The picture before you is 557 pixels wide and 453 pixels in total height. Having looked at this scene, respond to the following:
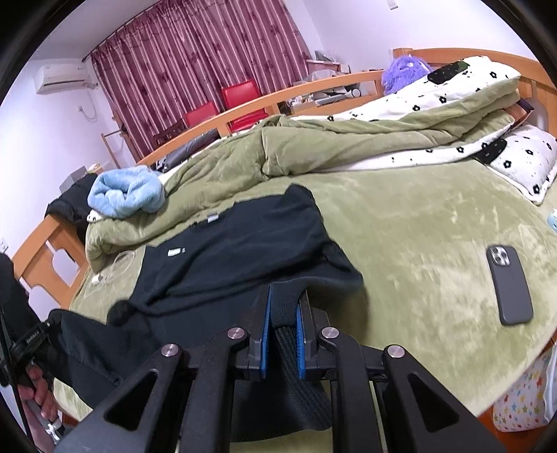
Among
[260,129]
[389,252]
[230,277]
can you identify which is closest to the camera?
[389,252]

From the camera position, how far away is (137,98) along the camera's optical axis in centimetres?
167.7

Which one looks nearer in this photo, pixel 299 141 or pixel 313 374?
pixel 313 374

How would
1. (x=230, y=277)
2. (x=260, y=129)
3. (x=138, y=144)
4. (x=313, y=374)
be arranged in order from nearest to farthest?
(x=313, y=374)
(x=230, y=277)
(x=260, y=129)
(x=138, y=144)

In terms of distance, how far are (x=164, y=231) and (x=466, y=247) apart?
0.872 meters

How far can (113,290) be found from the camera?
1.789ft

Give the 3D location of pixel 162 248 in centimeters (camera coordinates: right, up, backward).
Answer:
(-37.0, -3.5, -58.4)

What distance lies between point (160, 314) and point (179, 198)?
1.537 feet

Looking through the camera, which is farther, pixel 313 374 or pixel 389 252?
pixel 389 252

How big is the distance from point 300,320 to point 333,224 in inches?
13.93

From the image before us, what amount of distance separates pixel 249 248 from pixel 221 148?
0.509m

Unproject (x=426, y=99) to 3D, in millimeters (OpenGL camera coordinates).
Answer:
(454, 434, -456)

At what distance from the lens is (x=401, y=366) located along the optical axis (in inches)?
2.26

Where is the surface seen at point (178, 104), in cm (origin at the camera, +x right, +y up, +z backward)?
(-117.0, 148.3, -185.8)

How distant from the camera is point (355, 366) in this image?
0.199ft

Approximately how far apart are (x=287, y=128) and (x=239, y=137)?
0.197 m

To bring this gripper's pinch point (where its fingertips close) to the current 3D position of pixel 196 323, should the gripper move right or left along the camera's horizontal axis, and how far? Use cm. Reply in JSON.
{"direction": "left", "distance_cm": 15.7}

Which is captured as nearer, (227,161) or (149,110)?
(227,161)

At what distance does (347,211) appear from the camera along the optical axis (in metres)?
0.443

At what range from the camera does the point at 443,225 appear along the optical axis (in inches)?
12.43

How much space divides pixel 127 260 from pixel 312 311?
0.835 m

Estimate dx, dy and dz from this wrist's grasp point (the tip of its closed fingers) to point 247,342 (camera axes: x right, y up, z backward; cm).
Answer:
(-1.5, -0.6, 5.1)

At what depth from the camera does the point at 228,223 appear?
21.90 inches

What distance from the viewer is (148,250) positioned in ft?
1.835

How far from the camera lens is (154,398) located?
0.139ft

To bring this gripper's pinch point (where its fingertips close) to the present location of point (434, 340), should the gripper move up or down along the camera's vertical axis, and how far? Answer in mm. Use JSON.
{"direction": "down", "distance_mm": 91}

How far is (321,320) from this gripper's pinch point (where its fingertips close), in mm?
40
